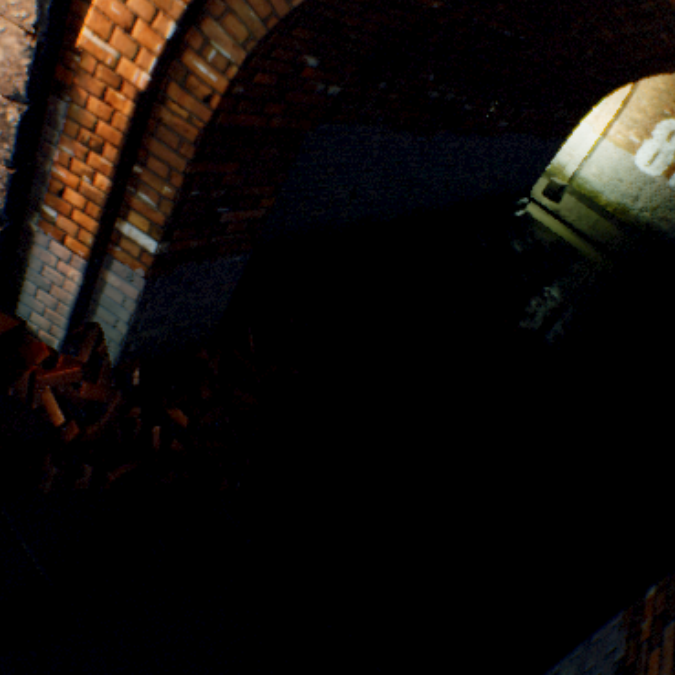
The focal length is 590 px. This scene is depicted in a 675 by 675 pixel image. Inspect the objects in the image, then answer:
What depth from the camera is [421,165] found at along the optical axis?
7.10 m

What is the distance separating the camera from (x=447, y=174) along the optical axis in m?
7.97

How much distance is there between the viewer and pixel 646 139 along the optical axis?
14510mm

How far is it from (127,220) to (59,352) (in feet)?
3.41

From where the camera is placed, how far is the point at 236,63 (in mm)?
2780

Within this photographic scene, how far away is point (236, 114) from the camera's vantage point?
3076 mm

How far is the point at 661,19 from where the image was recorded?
20.2 feet

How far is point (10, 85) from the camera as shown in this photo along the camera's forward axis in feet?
10.0

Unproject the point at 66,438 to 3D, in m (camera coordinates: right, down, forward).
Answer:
(-1.68, 0.59, 4.01)

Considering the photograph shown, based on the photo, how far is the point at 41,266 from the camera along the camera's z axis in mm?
3678

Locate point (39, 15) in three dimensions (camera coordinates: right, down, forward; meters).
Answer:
(-1.43, -1.58, 2.82)

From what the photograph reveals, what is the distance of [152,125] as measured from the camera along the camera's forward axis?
124 inches

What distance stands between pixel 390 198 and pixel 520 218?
242 inches

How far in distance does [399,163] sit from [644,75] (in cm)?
731

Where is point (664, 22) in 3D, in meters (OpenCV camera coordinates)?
(3.98, -3.84, 6.32)
